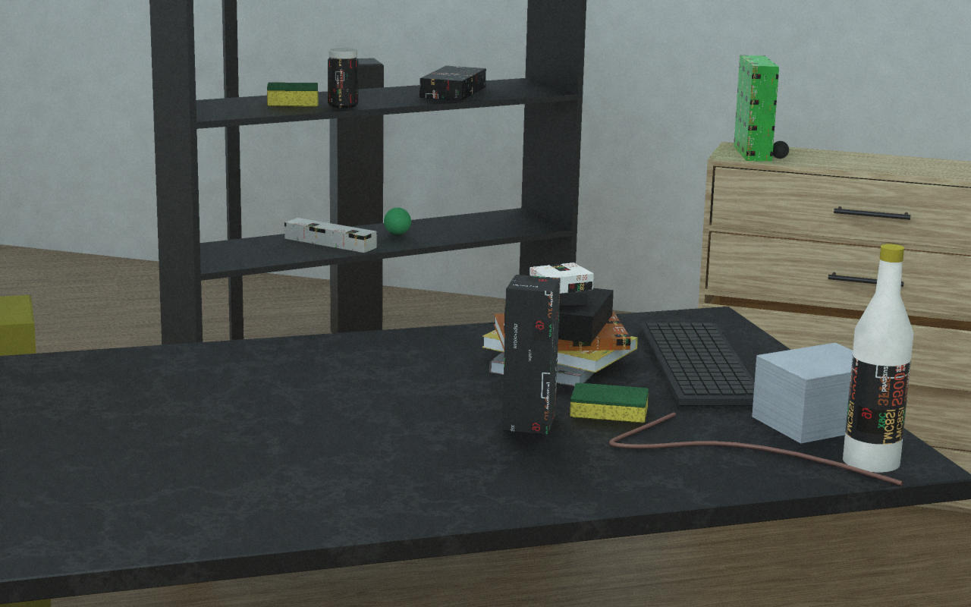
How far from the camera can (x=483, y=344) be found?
2.69m

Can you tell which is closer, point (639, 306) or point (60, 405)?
point (60, 405)

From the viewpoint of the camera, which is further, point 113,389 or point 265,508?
point 113,389

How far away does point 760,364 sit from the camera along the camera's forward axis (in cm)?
236.6

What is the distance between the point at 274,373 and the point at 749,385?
0.72 metres

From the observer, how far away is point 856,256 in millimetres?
3642

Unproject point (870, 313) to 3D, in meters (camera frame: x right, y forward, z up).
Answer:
(0.505, 2.176, -0.013)

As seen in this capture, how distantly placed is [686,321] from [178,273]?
1081mm

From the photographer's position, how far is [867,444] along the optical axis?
7.237 feet

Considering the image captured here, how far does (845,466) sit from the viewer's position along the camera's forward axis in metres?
2.22

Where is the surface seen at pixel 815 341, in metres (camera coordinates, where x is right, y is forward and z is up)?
(0.727, 3.658, -0.083)

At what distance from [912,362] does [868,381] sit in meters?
1.49

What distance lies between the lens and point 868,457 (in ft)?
7.25

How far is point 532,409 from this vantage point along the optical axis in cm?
230.8

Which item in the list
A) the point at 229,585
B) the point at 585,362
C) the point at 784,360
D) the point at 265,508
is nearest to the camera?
the point at 265,508

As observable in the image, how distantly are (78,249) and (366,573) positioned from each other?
2636 millimetres

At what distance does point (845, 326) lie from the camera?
362.9cm
